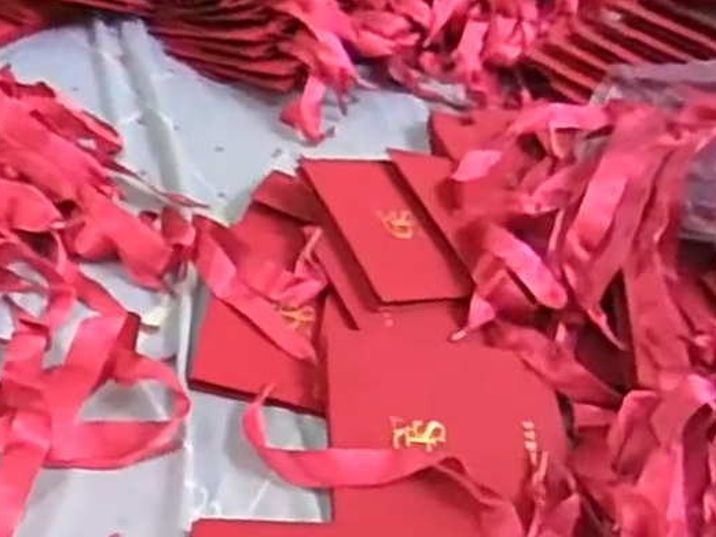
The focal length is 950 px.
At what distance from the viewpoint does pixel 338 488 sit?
0.50 meters

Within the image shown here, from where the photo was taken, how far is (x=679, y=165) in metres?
0.65

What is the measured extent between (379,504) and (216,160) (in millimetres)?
342

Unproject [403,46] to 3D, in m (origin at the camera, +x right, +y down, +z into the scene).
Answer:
(0.036, -0.195, 0.872)

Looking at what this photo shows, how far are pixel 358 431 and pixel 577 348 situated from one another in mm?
186

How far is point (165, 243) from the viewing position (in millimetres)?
596

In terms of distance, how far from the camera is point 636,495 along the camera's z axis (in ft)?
1.62

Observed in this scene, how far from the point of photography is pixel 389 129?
84.2 centimetres

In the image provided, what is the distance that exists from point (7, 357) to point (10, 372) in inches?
0.40

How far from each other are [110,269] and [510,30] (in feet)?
1.67

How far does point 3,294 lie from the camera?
560 millimetres

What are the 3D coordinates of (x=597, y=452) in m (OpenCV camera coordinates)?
(0.132, 0.105, 0.547)

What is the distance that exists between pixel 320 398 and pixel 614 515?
0.546ft

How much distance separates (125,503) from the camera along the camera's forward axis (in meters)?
0.46

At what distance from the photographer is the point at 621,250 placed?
0.63 meters

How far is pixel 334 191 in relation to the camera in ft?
2.19

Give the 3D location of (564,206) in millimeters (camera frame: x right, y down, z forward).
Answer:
(134, -39, 659)

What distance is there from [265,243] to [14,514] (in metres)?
0.25
